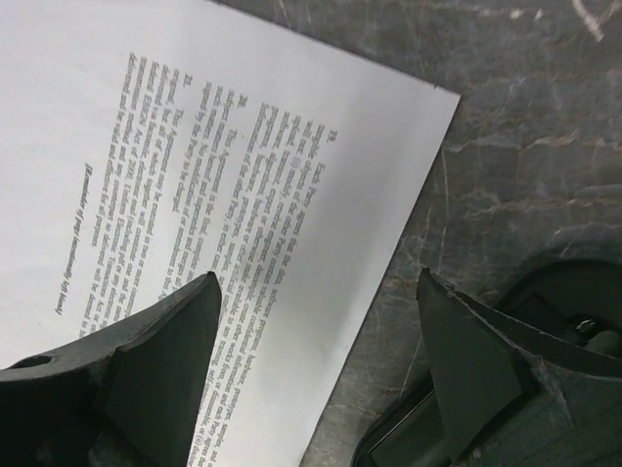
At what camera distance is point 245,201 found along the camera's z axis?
0.529 feet

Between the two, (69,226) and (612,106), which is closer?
(612,106)

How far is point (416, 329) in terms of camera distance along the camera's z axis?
0.536ft

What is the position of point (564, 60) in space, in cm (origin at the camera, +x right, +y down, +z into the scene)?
(8.3, -5.6, 13.4)

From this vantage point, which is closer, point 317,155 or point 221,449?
point 317,155

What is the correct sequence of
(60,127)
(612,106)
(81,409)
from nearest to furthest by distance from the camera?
(81,409) < (612,106) < (60,127)

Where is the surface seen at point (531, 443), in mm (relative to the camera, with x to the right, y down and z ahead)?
(36, 35, 68)

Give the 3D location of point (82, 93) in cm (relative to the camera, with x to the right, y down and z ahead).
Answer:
(-8.7, -5.3, 16.3)

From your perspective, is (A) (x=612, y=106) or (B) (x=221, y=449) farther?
(B) (x=221, y=449)

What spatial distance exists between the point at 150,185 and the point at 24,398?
0.405ft

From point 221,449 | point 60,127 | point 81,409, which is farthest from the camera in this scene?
point 221,449

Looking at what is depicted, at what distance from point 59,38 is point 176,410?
0.467 feet

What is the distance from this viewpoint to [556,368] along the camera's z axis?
65mm

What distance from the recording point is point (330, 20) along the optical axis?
14.3 centimetres

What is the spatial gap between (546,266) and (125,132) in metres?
0.161

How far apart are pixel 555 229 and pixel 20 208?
8.30 inches

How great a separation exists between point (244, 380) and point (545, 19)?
0.173m

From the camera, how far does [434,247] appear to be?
0.509ft

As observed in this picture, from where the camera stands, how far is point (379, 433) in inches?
6.42

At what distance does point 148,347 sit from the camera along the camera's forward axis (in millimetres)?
88

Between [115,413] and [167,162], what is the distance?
108 mm

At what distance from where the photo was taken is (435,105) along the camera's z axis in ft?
0.471

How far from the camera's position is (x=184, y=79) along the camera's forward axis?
15.5cm
